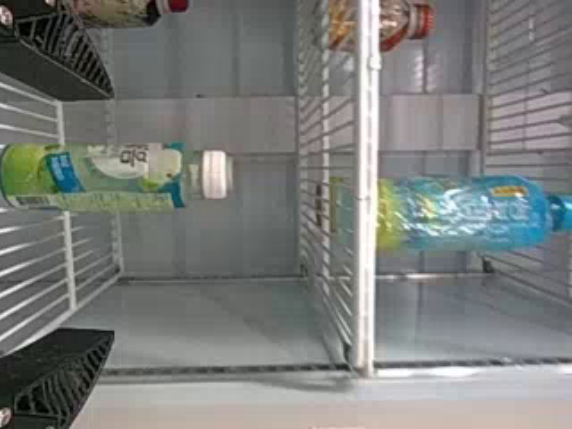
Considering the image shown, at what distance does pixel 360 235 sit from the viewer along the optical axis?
269mm

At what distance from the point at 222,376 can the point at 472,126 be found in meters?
0.518

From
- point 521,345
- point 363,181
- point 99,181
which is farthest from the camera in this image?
point 521,345

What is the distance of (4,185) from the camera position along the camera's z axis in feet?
0.961

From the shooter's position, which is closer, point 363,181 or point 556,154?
point 363,181

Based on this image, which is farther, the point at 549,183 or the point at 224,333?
the point at 549,183

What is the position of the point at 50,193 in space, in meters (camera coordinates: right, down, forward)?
(-0.191, -0.017, 0.301)

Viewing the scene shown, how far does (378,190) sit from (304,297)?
0.742ft

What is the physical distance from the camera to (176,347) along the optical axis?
35.9cm

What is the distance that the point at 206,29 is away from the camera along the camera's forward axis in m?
0.568

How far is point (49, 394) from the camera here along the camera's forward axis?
4.87 inches

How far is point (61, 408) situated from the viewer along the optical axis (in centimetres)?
13.0

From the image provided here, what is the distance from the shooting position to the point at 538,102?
22.96 inches

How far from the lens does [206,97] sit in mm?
581

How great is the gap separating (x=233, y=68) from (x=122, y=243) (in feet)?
1.038

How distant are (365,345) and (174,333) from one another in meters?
0.203

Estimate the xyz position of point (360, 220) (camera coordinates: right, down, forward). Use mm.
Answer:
(50, 4, 268)

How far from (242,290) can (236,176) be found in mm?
175

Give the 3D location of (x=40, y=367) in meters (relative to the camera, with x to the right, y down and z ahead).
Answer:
(-0.086, 0.053, 0.128)

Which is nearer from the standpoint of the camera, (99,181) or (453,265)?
(99,181)

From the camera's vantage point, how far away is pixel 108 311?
1.452 feet

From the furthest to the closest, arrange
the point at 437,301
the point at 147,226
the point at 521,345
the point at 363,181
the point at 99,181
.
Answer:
the point at 147,226, the point at 437,301, the point at 521,345, the point at 99,181, the point at 363,181

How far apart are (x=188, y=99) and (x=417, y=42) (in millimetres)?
361
